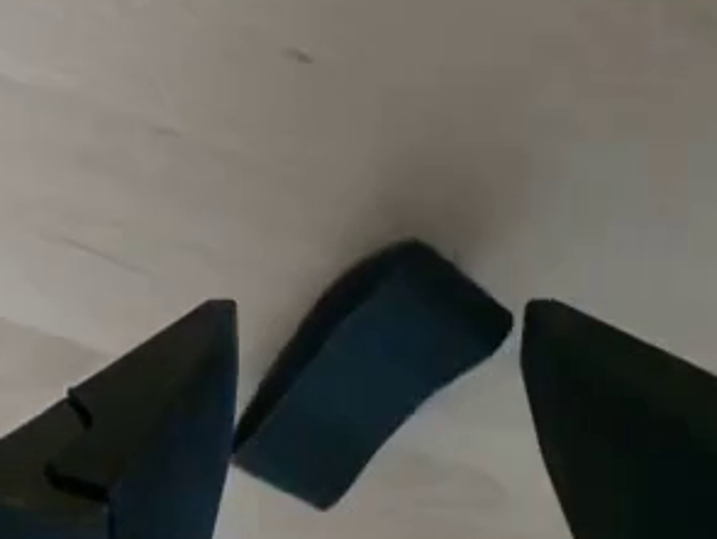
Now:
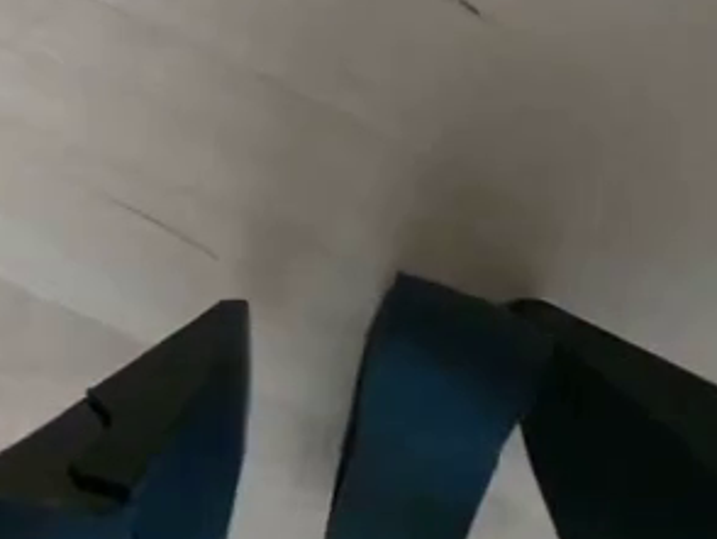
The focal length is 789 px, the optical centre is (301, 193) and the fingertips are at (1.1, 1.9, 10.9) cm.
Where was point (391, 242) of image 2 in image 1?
[319, 251]
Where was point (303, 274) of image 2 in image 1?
[241, 285]
